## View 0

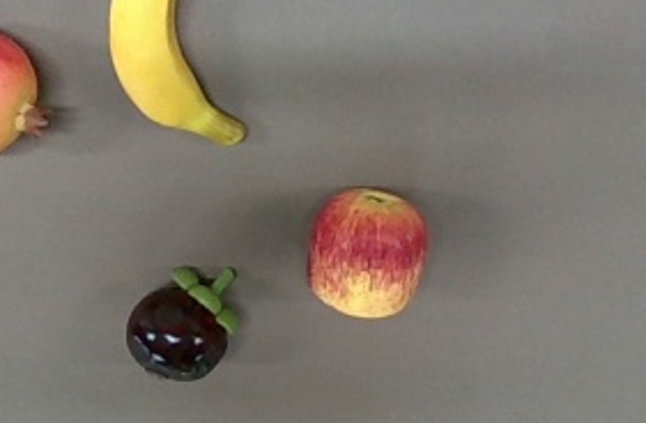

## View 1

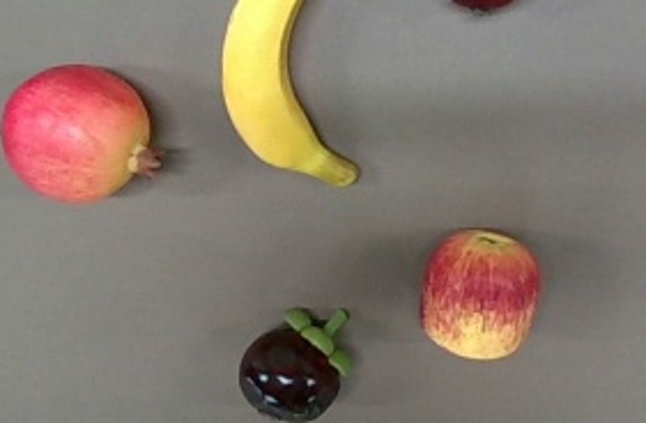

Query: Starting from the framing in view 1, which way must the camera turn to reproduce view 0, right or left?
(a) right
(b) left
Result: (a)
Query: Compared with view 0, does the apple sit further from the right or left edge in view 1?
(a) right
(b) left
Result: (b)
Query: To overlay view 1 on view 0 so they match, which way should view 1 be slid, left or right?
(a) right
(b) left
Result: (b)
